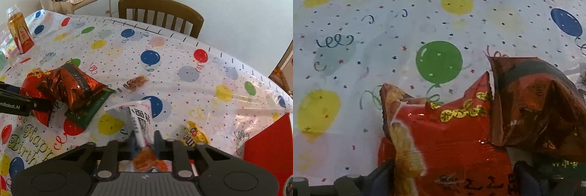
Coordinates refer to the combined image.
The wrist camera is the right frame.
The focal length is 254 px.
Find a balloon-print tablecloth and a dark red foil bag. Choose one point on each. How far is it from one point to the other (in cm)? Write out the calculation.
Balloon-print tablecloth: at (334, 17), depth ≈ 24.1 cm
Dark red foil bag: at (537, 105), depth ≈ 14.1 cm
Offset across the image ≈ 20.5 cm
Depth offset = 24.1 - 14.1 = 10.0 cm
Straight-line distance = √(offset across the image² + depth offset²) = √(20.5² + 10.0²) = 22.8 cm
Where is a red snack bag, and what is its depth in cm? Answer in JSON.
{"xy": [459, 142], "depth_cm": 12.7}
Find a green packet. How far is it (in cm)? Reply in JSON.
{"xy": [564, 168], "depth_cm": 17.6}
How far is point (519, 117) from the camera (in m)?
0.136
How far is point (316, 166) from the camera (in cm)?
15.9
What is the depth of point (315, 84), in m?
0.195
